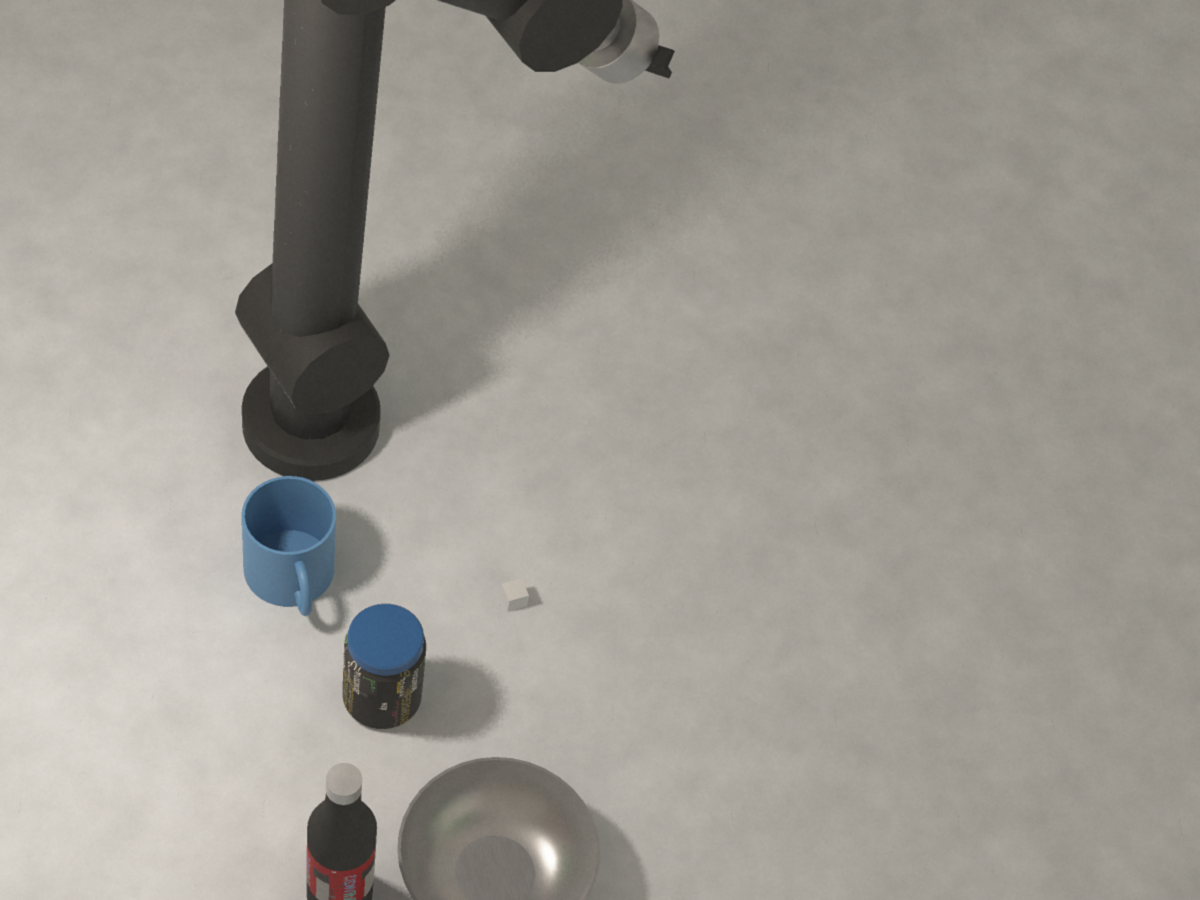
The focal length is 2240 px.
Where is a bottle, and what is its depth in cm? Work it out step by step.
Pixel: (341, 840)
Endpoints: (307, 831), (376, 832)
Span in the image = sqrt((376 - 307)^2 + (832 - 831)^2) = 69 px
Actual span: about 5.8 cm
Distance from the camera = focal length * actual span / span in the image = 2240 * 5.8 / 69 = 188.3 cm
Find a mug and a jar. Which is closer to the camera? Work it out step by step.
Mug: pixel (289, 529), depth: about 224.2 cm
Jar: pixel (383, 666), depth: about 203.8 cm
Comparison: 203.8 < 224.2
Answer: jar
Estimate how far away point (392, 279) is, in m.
2.446
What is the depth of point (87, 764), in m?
2.079
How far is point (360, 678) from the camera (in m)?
2.058
